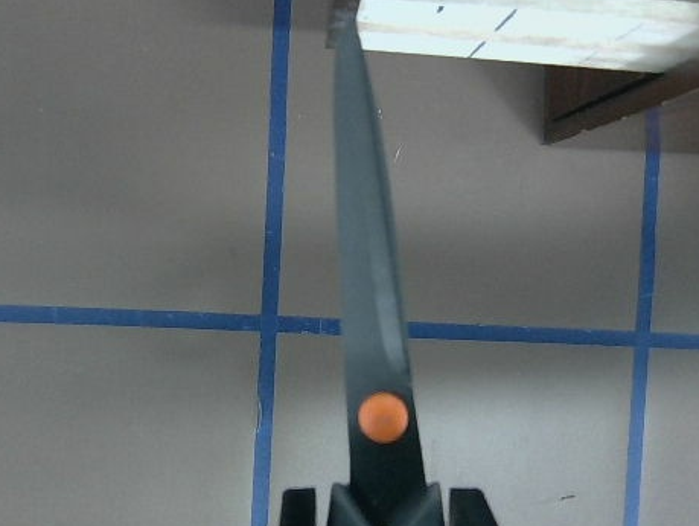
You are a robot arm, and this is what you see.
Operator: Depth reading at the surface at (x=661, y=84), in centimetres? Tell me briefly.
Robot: 31.8 centimetres.
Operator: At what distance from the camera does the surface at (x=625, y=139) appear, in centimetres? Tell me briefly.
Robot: 40.8 centimetres from the camera.
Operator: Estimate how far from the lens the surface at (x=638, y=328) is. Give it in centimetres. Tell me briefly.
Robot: 45.5 centimetres or so.
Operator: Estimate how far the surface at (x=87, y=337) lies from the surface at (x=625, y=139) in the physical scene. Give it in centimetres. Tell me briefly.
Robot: Close to 32.9 centimetres.
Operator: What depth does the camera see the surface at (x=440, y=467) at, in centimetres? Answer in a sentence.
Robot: I'd say 43.6 centimetres.
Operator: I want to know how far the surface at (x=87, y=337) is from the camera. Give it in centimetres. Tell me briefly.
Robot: Looks like 40.2 centimetres.
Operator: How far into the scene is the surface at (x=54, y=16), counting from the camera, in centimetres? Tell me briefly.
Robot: Close to 39.6 centimetres.
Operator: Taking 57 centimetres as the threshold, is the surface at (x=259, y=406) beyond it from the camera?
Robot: nope
